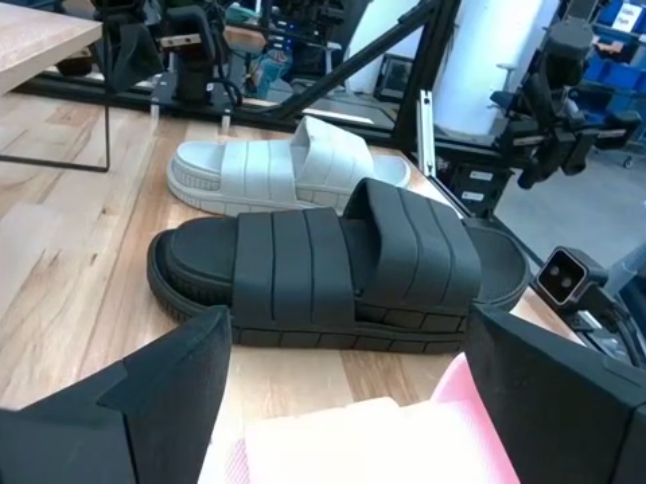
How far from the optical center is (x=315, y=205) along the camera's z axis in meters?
0.442

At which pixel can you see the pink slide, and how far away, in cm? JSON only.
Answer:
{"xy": [373, 430], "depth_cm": 18.8}

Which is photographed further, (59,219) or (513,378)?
(59,219)

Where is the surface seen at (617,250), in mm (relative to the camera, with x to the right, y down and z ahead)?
(1918, 58, 2909)

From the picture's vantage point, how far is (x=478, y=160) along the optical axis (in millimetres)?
831

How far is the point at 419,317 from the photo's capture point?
302 mm

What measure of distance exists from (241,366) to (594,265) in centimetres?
33.7

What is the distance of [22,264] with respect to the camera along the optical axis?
30.9cm

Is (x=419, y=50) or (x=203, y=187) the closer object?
(x=203, y=187)

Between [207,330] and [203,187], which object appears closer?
[207,330]

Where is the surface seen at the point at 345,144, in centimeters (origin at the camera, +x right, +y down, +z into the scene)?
(2.3, -10.2, 46.1)

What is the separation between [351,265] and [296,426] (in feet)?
0.434

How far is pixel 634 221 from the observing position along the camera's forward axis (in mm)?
3465

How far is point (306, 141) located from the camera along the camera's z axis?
45.3 centimetres

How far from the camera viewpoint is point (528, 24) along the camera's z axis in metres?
3.690

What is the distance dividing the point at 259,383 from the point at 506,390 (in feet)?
0.680

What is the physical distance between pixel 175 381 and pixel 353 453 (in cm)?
13.0

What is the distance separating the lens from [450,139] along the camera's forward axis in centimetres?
84.0
